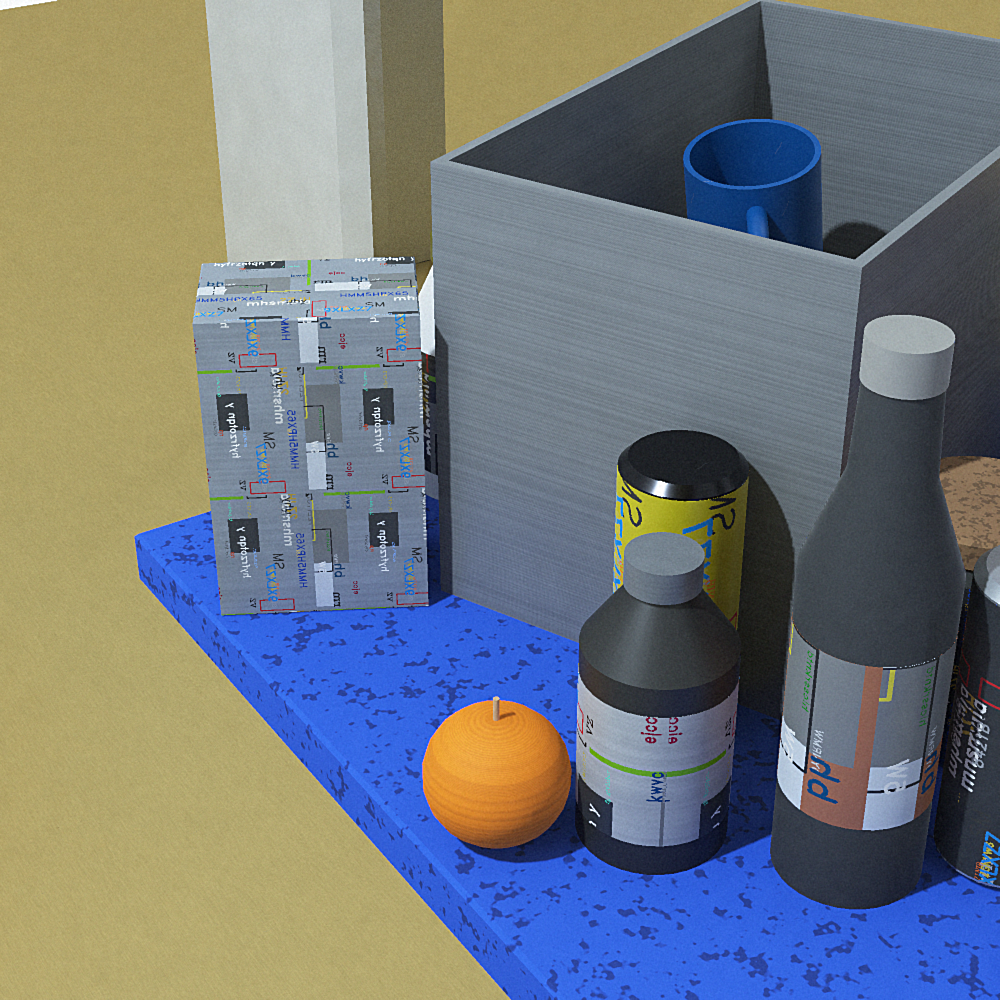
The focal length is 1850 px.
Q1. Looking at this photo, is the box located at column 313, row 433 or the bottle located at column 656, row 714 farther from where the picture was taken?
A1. It would be the box.

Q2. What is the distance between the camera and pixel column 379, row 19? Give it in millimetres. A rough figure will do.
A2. About 3283 millimeters.

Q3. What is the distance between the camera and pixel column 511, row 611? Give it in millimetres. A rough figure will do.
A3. It's 880 millimeters away.

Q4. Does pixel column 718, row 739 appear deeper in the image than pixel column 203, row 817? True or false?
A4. false

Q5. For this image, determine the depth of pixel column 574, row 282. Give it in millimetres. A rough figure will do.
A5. It's 772 millimeters away.

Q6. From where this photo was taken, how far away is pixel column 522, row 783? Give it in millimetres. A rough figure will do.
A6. 711 millimeters or so.

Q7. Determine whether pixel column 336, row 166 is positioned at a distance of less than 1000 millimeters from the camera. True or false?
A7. false

